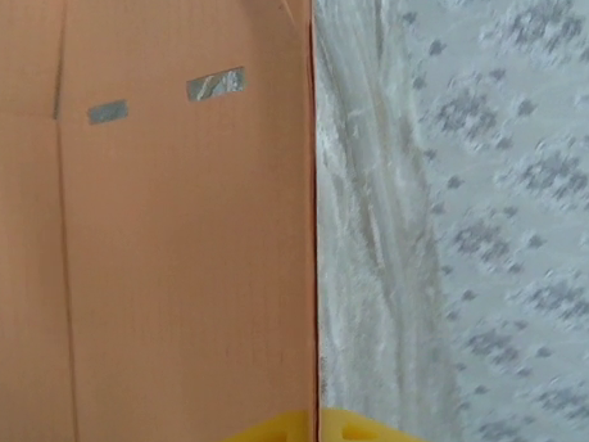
Operator: Report the depth difference of the spot at (524, 271) with respect to the spot at (181, 46).
Robot: 0.317 m.
Operator: How far does the camera sit from the spot at (552, 76)?
Robot: 0.376 m.
Operator: At what distance from the camera does the spot at (104, 369) appear?
Robot: 0.155 m.
Operator: Estimate the distance from the camera to the spot at (486, 339).
Robot: 0.491 m.
Operator: Depth estimate for the spot at (534, 90), please.
Robot: 0.385 m.
Operator: Quick sanity check: the spot at (512, 73) more than 0.8 m out from the camera?
Robot: No.
